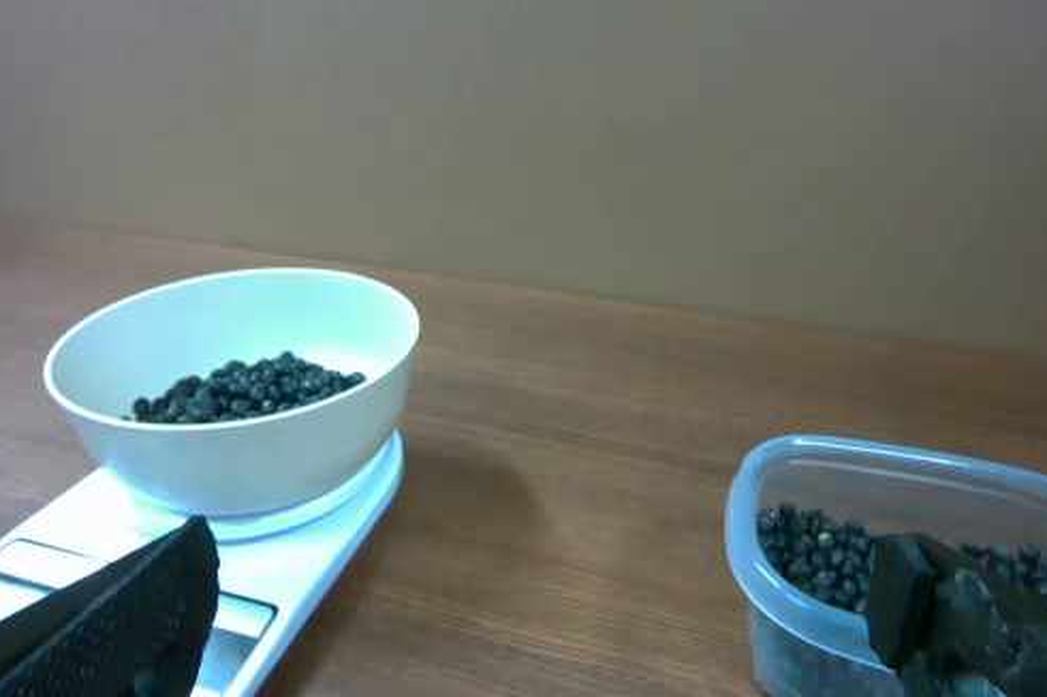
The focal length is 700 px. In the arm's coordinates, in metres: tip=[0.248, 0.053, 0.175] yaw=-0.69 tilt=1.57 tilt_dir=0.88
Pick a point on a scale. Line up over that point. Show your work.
Scale: at (289, 548)
Spot straight below the gripper: below the image
Offset right in the image ~ -0.117 m
Offset up in the image ~ 0.168 m
Image right, in the arm's axes = (cos(yaw), sin(yaw)) = (cos(-0.69), sin(-0.69)) = (0.771, -0.637)
Image up, in the arm's axes = (-sin(yaw), cos(yaw)) = (0.637, 0.771)
Move = offset right * image right + offset up * image up = -0.117 * (0.771, -0.637) + 0.168 * (0.637, 0.771) = (0.017, 0.204) m
Goal = tip + move = (0.248, 0.053) + (0.017, 0.204) = (0.265, 0.257) m
Length of the move = sqrt(0.017**2 + 0.204**2) = 0.205 m
Lined up before the move (within 0.02 m)? 0.205 >= 0.02, so no
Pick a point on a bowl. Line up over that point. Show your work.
Bowl: at (246, 465)
Spot straight below the gripper: below the image
Offset right in the image ~ -0.123 m
Offset up in the image ~ 0.155 m
Image right, in the arm's axes = (cos(yaw), sin(yaw)) = (cos(-0.69), sin(-0.69)) = (0.771, -0.637)
Image up, in the arm's axes = (-sin(yaw), cos(yaw)) = (0.637, 0.771)
Move = offset right * image right + offset up * image up = -0.123 * (0.771, -0.637) + 0.155 * (0.637, 0.771) = (0.004, 0.198) m
Goal = tip + move = (0.248, 0.053) + (0.004, 0.198) = (0.252, 0.251) m
Length of the move = sqrt(0.004**2 + 0.198**2) = 0.198 m
Lined up before the move (within 0.02 m)? 0.198 >= 0.02, so no
